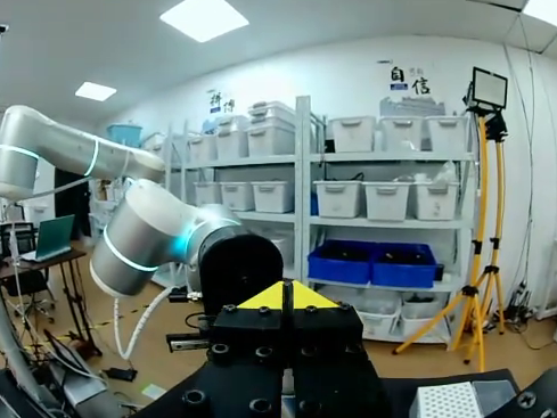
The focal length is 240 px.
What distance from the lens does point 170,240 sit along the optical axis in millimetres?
295

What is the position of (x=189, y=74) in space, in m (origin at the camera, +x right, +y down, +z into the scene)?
(-1.193, -1.743, 2.654)

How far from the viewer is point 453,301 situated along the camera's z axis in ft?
3.690

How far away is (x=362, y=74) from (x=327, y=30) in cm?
55.2

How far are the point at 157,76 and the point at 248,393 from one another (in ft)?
11.583

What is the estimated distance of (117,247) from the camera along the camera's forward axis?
25.7 centimetres

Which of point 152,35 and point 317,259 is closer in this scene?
point 317,259

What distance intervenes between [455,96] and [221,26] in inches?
85.39

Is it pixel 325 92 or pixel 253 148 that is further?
pixel 325 92

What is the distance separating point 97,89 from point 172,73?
4.430 feet

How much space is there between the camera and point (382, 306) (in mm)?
1547

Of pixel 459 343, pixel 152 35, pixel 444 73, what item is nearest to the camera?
pixel 459 343

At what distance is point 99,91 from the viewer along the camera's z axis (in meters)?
2.596

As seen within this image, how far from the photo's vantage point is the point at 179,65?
7.823 ft

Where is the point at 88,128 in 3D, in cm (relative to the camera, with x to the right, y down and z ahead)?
(-443.6, -177.4, 402.8)

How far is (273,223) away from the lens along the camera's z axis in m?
2.296

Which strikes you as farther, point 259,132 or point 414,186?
point 259,132

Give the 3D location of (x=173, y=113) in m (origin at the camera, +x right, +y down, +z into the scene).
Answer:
(-1.462, -1.296, 2.910)

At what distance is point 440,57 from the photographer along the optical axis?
4.884 ft

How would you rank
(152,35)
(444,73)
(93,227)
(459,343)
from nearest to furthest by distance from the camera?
(459,343) < (444,73) < (152,35) < (93,227)

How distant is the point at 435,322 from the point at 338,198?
1070 mm

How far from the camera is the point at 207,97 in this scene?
2.620 m

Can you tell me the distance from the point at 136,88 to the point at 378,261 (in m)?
3.774
